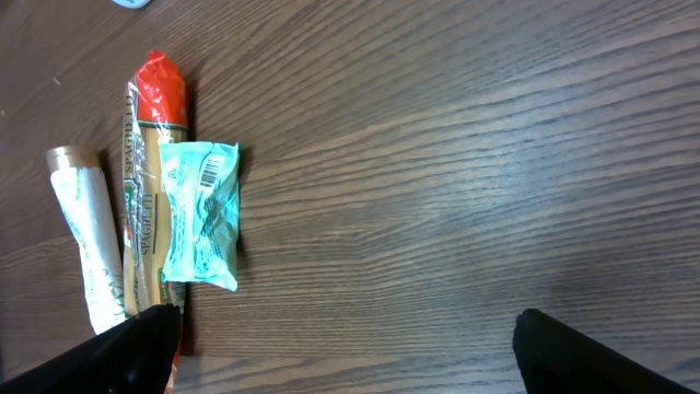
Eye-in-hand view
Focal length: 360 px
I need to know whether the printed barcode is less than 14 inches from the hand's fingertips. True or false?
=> True
